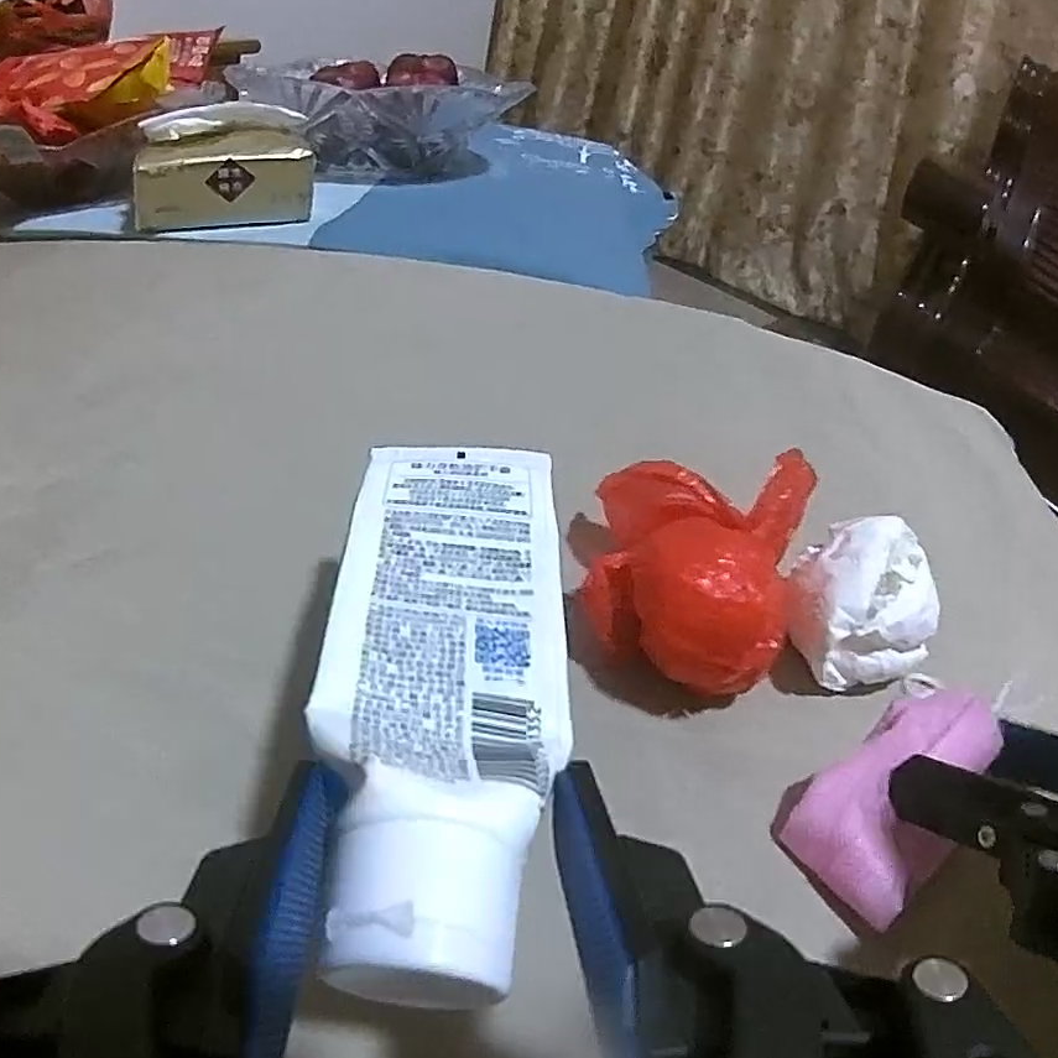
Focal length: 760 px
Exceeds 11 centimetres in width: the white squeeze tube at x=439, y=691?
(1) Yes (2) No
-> (2)
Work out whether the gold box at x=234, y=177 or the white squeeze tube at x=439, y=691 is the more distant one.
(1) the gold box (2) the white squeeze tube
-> (1)
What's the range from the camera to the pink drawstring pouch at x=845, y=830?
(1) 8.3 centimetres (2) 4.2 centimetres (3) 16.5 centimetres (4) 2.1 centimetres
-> (3)
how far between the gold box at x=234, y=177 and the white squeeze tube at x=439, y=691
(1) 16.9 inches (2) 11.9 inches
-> (1)
